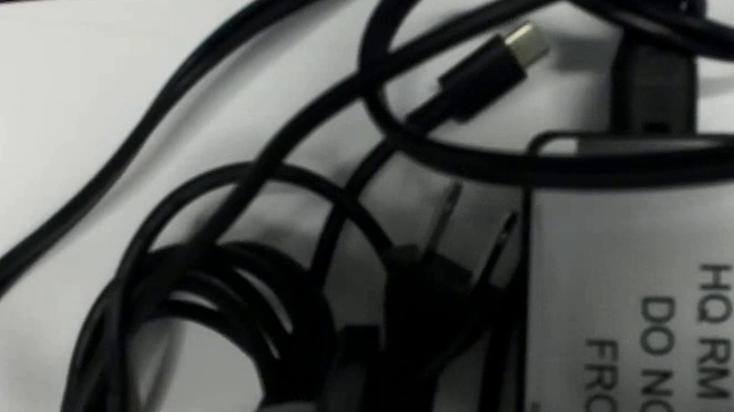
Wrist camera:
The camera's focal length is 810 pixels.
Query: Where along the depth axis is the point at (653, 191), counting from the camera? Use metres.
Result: 0.13 metres
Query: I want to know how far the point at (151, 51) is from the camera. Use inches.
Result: 8 inches
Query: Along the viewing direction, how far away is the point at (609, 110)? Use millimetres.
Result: 163 millimetres
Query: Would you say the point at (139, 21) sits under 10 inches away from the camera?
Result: yes
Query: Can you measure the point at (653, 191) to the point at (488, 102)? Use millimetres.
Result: 44 millimetres
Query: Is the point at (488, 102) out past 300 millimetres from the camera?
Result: no
